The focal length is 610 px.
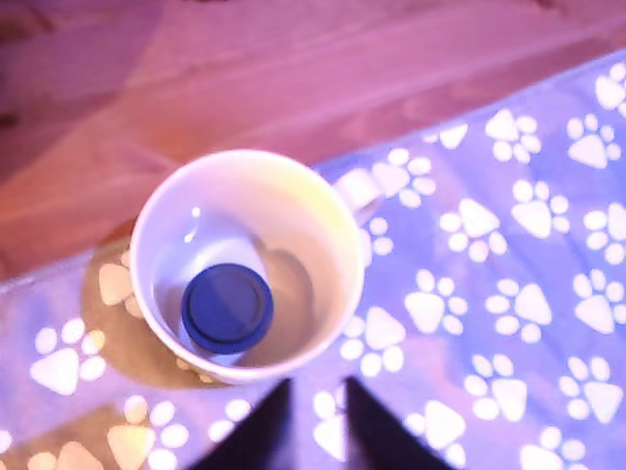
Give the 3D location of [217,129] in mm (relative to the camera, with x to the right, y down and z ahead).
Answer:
(-49, -54, 317)

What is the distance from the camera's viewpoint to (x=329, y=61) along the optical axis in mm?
342

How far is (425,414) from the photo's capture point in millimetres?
279

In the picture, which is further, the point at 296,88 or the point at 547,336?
the point at 296,88

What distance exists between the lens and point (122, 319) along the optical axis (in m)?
0.272

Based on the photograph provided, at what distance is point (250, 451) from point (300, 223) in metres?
0.161

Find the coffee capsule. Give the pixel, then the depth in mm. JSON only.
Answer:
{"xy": [227, 309], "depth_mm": 257}

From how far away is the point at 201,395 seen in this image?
0.876 ft

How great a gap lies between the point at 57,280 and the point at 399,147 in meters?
0.182

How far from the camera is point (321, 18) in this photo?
0.351m

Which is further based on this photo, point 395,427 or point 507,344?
point 507,344

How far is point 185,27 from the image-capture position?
33.5 centimetres

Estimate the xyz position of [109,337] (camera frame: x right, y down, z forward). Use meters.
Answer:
(-0.091, 0.046, 0.269)

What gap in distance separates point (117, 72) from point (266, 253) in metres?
0.127

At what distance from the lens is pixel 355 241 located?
0.722ft

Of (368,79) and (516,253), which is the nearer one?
(516,253)

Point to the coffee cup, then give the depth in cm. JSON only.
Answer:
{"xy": [155, 222], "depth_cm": 21.7}

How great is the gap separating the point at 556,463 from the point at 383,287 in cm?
11.1

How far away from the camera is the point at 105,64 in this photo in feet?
1.050
